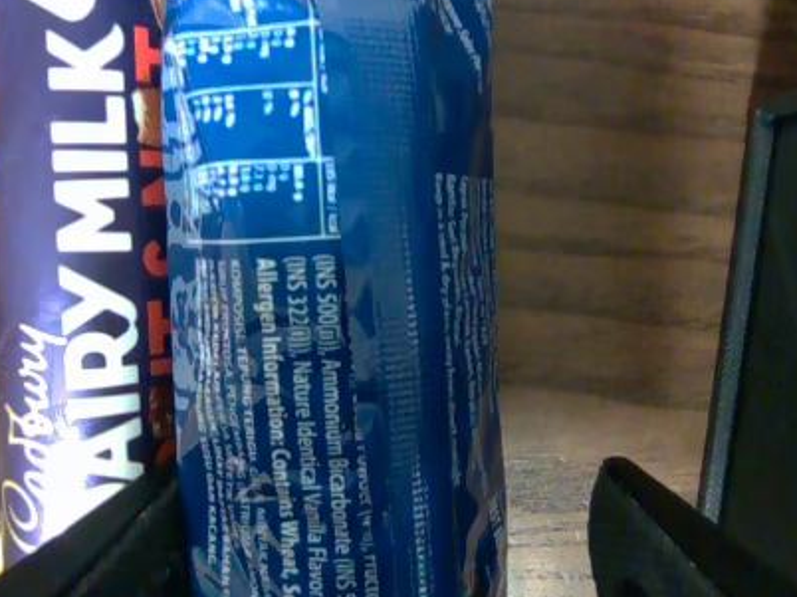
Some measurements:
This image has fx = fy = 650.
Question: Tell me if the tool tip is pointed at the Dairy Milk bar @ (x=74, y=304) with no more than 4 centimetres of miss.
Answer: nope

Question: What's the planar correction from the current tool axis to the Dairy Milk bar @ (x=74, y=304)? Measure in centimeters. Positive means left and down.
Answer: (4.4, -2.7)

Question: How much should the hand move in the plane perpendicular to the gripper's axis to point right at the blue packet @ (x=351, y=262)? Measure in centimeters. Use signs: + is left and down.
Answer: (0.4, -4.1)

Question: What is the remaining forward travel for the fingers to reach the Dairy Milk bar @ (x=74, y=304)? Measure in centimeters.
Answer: 0.8

